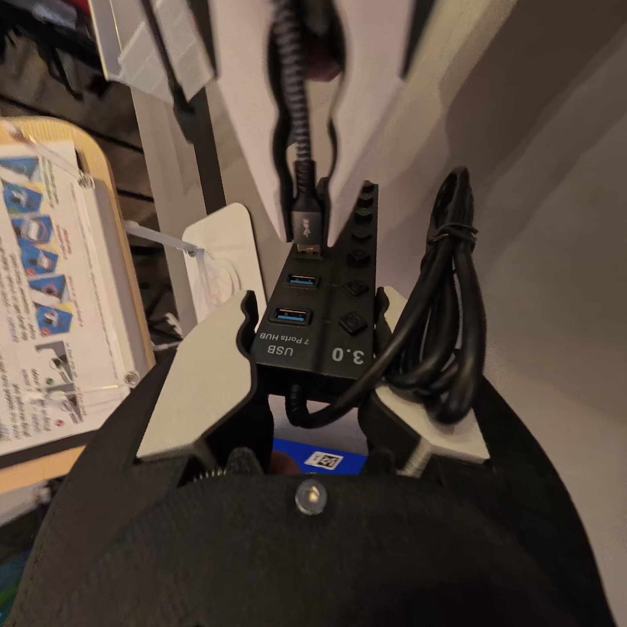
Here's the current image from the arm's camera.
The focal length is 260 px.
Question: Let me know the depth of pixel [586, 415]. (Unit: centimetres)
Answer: ~21.9 cm.

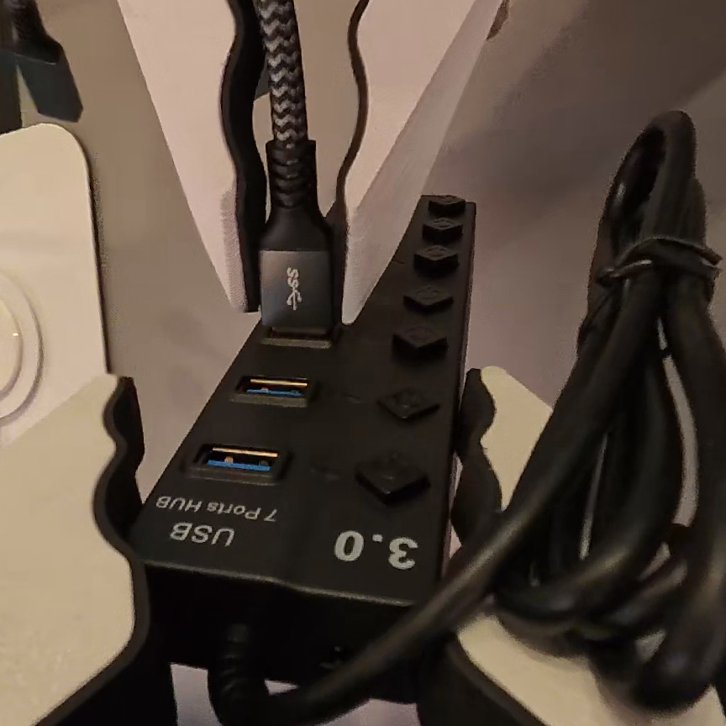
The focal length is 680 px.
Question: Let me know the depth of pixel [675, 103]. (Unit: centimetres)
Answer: ~26.8 cm.

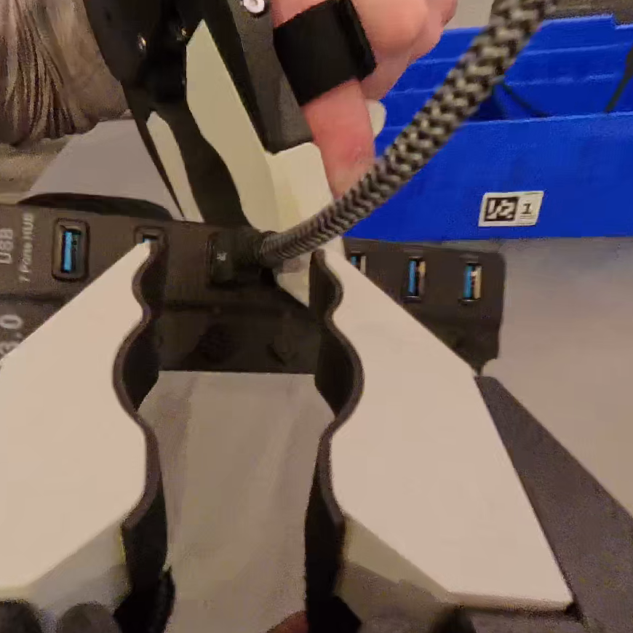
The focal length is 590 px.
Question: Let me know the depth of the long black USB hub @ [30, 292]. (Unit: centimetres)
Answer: ~15.2 cm.

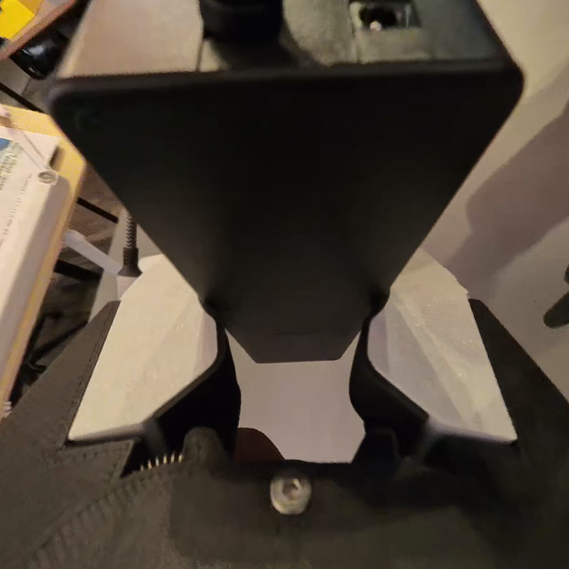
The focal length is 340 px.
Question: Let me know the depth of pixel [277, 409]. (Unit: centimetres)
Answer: ~30.2 cm.

